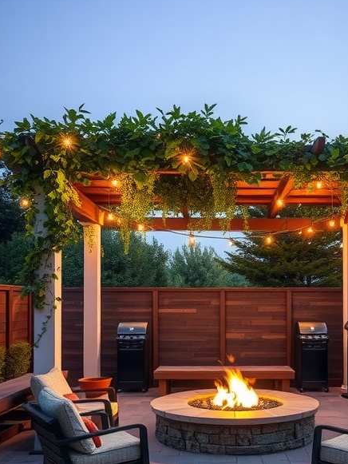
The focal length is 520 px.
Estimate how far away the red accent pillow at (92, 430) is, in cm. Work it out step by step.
Opposite edges: (84, 417), (99, 447)
Actual size ≈ 25.2 cm
Size in pixels = √((99 − 84)² + (447 − 417)²) = 34 px
Depth = focal length × actual size / size in pixels = 520 × 25.2 / 34 = 385.4 cm
